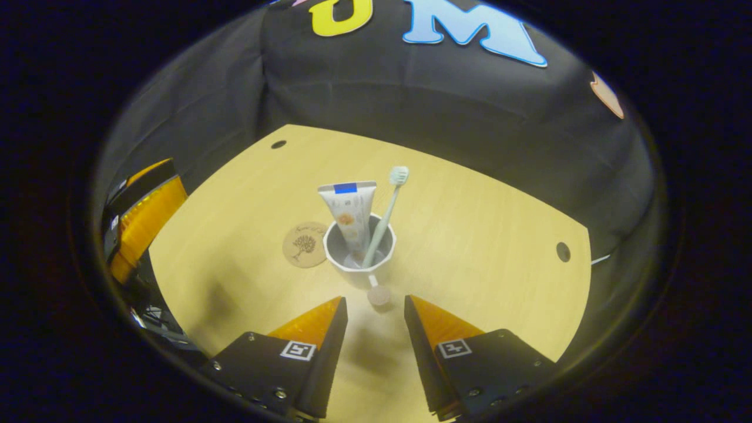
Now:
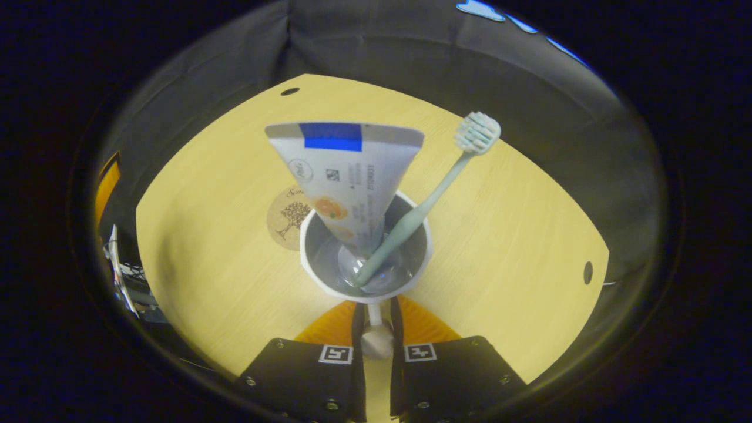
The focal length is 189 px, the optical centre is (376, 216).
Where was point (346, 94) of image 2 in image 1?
[324, 146]
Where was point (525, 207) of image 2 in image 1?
[478, 212]
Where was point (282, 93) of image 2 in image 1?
[272, 146]
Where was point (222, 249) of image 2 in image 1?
[248, 275]
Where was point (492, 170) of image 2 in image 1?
[445, 190]
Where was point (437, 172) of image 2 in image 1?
[401, 200]
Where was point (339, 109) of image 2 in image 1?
[322, 161]
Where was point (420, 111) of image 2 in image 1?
[384, 154]
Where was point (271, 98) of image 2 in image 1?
[263, 152]
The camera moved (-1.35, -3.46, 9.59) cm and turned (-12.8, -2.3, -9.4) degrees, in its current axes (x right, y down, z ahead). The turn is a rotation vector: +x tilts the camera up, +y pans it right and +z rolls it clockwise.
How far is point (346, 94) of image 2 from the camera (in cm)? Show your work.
Same point in image 1: (324, 146)
Lens distortion: too large to triangulate
Estimated depth ≈ 36.0 cm
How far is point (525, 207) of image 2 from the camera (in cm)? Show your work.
Same point in image 1: (478, 212)
Lens distortion: too large to triangulate
Estimated depth ≈ 23.5 cm
